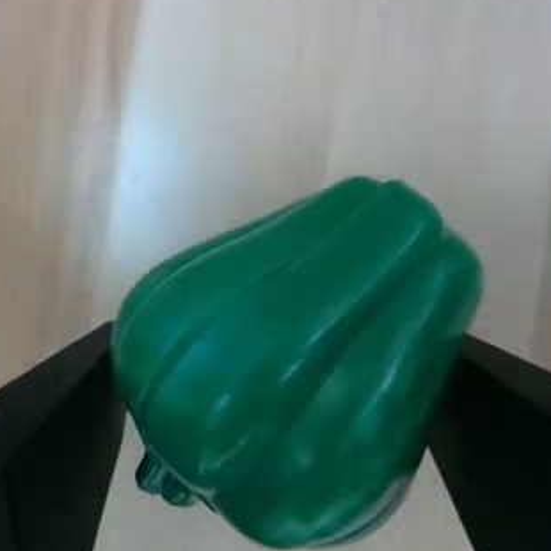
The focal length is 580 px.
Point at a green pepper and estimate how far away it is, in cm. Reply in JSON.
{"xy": [290, 327], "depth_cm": 7.5}
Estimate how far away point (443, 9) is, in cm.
11.6
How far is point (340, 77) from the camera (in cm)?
11.9
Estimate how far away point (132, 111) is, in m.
0.124
